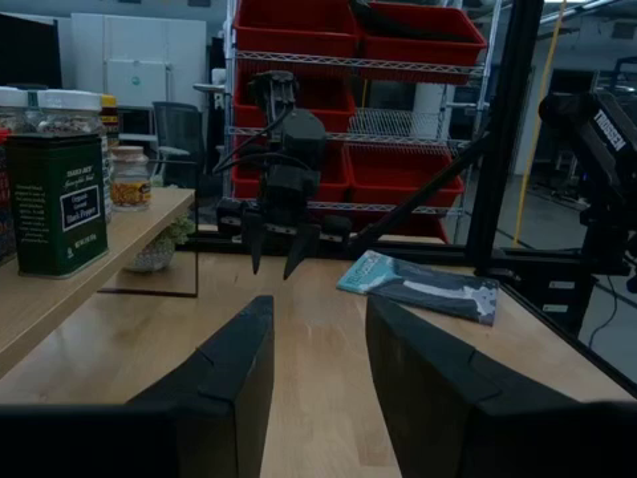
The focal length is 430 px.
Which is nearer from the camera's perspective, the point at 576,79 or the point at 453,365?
the point at 453,365

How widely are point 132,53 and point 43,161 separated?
4.927m

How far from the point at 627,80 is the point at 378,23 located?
4.070 metres

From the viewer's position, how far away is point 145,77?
4.444m

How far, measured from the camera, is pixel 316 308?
56.1 cm

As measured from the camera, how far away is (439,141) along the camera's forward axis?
2110 millimetres

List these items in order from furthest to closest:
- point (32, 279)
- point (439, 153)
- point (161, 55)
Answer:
1. point (161, 55)
2. point (439, 153)
3. point (32, 279)

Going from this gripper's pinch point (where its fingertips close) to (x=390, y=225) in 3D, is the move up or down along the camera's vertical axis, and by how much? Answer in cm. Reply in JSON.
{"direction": "up", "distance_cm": 4.5}

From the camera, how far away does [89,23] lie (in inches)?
168.06

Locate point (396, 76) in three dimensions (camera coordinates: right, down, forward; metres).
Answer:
(0.324, -0.688, 1.851)

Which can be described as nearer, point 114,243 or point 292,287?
point 114,243

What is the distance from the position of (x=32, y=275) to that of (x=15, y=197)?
1.85 inches

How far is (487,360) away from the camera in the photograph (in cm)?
7.3

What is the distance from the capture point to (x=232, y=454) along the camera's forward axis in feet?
0.192

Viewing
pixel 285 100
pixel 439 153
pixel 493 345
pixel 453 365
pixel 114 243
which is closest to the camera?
pixel 453 365

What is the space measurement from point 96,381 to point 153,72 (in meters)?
4.757

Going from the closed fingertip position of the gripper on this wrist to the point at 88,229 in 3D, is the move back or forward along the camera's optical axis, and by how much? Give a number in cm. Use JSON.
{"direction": "forward", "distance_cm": 14.9}

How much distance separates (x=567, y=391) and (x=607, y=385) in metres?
0.049

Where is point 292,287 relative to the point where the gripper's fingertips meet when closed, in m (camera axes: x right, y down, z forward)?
(-0.040, 0.050, 0.513)

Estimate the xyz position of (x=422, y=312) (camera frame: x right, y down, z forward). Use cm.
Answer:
(13.7, 9.8, 58.4)

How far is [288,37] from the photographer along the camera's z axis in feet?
5.280

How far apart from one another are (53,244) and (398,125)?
2166mm

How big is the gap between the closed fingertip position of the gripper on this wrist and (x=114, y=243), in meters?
0.247

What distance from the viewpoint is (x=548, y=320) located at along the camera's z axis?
58.4 cm

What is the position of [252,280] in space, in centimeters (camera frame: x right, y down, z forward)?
(-9.8, 6.2, 63.1)

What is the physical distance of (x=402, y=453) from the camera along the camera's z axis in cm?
8.5

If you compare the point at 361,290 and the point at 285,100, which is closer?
the point at 361,290
